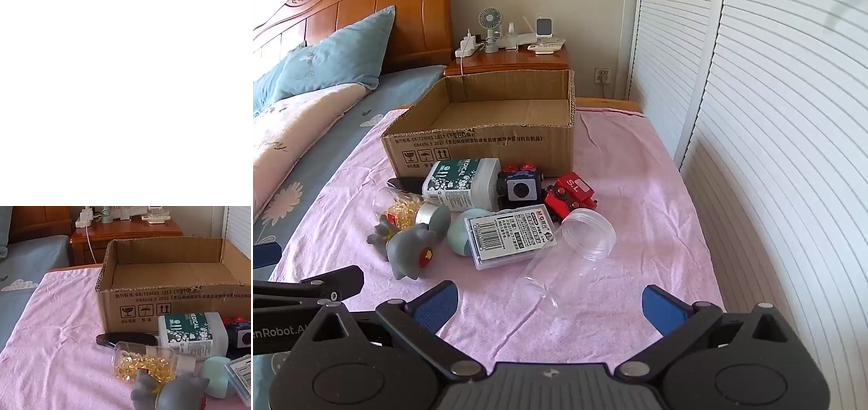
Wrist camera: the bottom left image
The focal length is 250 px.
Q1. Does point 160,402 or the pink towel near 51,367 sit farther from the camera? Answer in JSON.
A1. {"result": "pink towel near 51,367"}

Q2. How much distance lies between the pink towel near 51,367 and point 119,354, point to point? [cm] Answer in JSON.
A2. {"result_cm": 10.5}

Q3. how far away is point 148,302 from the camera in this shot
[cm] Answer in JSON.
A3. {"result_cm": 33.5}

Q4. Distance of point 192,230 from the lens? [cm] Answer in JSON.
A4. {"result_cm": 142.9}

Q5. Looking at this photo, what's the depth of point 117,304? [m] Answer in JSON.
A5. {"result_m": 0.336}

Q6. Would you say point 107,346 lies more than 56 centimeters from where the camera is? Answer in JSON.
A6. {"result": false}

